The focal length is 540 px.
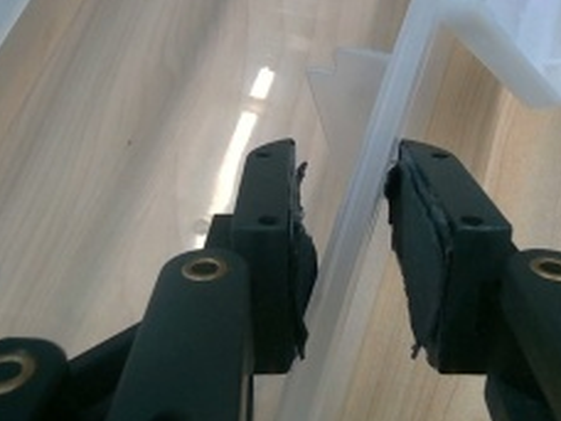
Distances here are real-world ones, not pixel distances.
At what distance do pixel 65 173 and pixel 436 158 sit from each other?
6.93 inches

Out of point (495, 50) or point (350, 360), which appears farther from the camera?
point (350, 360)

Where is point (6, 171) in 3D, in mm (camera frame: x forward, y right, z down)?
(236, -118, -17)

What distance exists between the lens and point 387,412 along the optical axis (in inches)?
6.67

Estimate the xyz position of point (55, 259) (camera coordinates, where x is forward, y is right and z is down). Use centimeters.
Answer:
(21.5, -8.8, 1.9)

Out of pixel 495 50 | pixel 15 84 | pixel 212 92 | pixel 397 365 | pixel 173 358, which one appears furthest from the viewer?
pixel 15 84

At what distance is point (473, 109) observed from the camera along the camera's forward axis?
199mm

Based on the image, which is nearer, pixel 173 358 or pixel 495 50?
pixel 173 358

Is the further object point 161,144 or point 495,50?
point 161,144

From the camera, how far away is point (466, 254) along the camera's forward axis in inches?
3.07

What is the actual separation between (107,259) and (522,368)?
171 mm

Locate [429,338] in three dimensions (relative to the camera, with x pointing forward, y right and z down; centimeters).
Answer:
(8.6, 2.4, 2.1)

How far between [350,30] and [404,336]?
0.128 metres

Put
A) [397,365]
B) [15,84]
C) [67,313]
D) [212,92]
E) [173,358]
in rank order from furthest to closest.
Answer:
[15,84]
[212,92]
[67,313]
[397,365]
[173,358]

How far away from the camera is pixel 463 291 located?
3.15 inches

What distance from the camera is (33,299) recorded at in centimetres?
21.2

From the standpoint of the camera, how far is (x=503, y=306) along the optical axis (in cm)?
7.6

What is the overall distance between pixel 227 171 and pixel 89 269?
0.214 ft

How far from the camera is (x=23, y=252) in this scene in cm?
22.0

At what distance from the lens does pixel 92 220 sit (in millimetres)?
218

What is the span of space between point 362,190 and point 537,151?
0.116 meters

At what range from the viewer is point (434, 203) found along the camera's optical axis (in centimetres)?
8.7

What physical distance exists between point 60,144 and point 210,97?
0.069m
